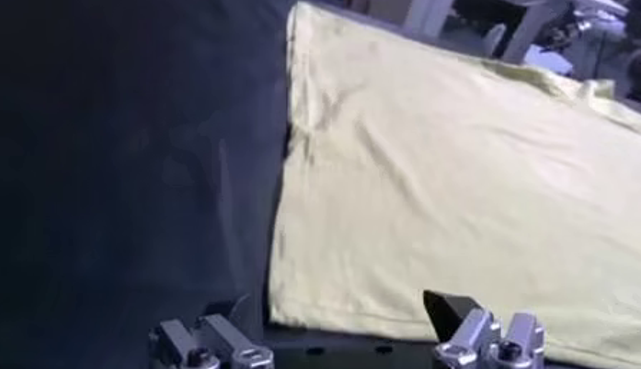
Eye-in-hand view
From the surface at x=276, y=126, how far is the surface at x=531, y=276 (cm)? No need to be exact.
About 23 cm apart.
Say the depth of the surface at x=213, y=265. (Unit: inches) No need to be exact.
I'd say 10 in.
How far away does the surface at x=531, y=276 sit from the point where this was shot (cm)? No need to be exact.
Around 33 cm.
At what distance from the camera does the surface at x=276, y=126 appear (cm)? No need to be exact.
39 cm.
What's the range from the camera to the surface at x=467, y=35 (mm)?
Around 3555 mm.
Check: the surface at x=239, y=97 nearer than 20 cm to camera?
nope
